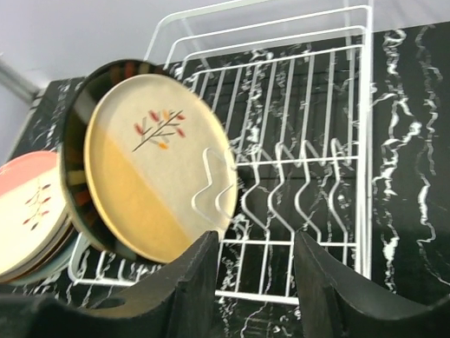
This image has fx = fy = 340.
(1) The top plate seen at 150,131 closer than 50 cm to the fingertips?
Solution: Yes.
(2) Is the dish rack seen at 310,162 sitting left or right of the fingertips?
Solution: Right.
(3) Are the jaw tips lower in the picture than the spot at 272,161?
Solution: Yes.
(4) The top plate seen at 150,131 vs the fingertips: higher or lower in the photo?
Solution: Higher.
